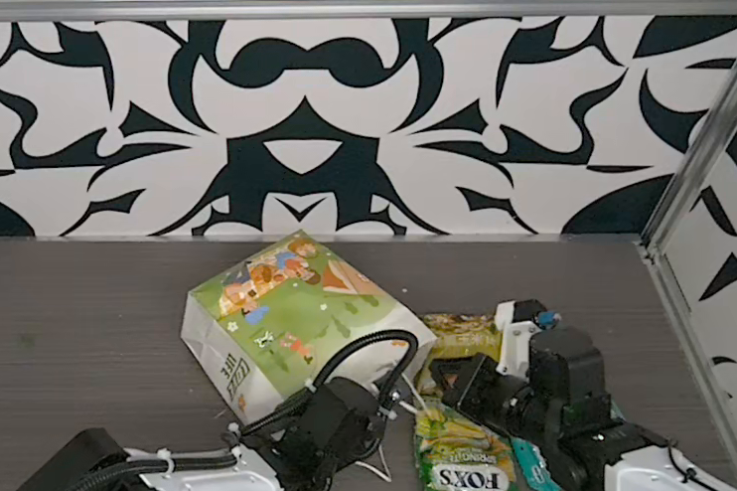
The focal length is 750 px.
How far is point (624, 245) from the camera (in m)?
1.254
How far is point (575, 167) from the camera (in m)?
1.184
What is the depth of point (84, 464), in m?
0.526
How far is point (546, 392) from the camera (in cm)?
70.6
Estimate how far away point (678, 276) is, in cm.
124.9
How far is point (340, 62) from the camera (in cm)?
103.9
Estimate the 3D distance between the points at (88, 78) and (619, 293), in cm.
87.4
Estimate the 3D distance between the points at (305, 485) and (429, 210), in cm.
66.5
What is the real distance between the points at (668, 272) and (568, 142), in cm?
30.8
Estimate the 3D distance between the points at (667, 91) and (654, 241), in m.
0.276
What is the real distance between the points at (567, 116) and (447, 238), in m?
0.270
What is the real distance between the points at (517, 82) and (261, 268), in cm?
45.1
